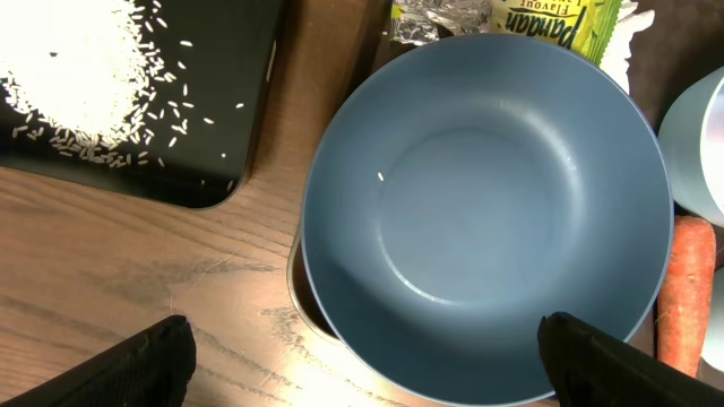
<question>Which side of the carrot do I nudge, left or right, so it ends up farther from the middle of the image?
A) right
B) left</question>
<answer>B)</answer>
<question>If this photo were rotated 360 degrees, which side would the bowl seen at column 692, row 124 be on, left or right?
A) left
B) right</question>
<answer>B)</answer>
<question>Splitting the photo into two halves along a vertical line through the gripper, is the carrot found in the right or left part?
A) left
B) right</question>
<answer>B)</answer>
